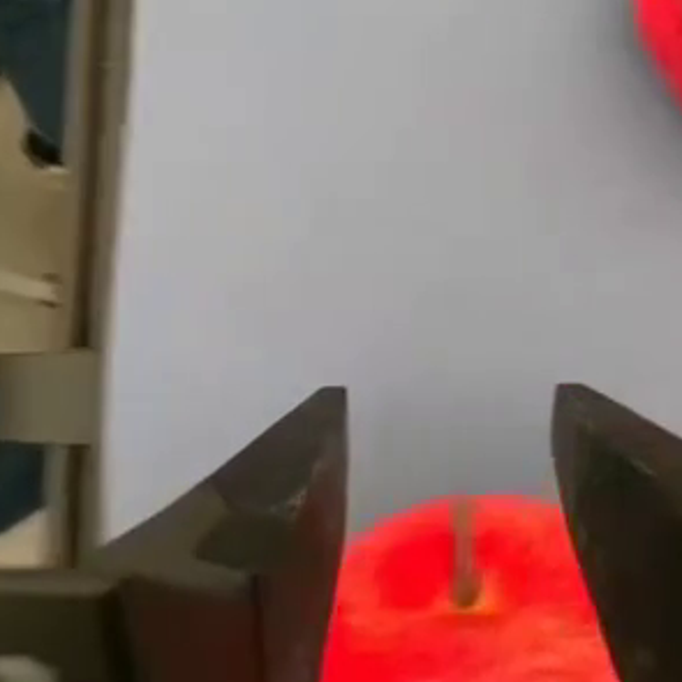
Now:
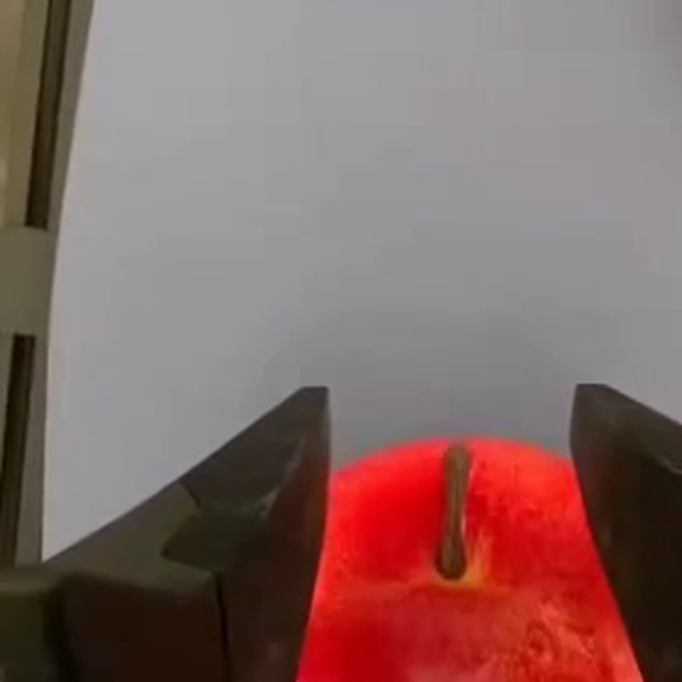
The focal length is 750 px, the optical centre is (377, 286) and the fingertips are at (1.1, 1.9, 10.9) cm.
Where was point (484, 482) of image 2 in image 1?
[487, 526]
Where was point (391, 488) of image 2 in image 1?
[409, 540]
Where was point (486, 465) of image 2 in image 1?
[488, 513]
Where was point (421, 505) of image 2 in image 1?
[435, 550]
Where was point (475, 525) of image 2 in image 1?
[481, 563]
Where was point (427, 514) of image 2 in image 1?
[440, 557]
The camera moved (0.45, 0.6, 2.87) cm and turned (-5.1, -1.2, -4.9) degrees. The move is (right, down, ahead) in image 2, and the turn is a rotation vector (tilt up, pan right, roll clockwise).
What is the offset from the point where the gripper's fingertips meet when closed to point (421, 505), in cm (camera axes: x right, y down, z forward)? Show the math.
In image 1: (435, 550)
Lens distortion: small, but the parallax is too slight for a reliable depth
Estimated depth ≈ 12.5 cm
Right of the camera = (x - centre x) * depth / focal length = (421 - 377) * 12.5 / 750 = 0.7 cm
Down from the camera = (y - centre y) * depth / focal length = (505 - 286) * 12.5 / 750 = 3.6 cm
Offset = (right, down, depth) - fingertips = (0.7, 3.6, 12.5) - (1.1, 1.9, 10.9) = (-0.4, 1.7, 1.6) cm
If I closed now, would that point be between the fingertips? no
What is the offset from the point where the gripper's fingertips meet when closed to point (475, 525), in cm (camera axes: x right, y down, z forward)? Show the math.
In image 1: (481, 563)
Lens distortion: small, but the parallax is too slight for a reliable depth
Estimated depth ≈ 12.5 cm
Right of the camera = (x - centre x) * depth / focal length = (475 - 377) * 12.5 / 750 = 1.6 cm
Down from the camera = (y - centre y) * depth / focal length = (525 - 286) * 12.5 / 750 = 4.0 cm
Offset = (right, down, depth) - fingertips = (1.6, 4.0, 12.5) - (1.1, 1.9, 10.9) = (0.5, 2.1, 1.6) cm
If I closed now, would that point be between the fingertips? no
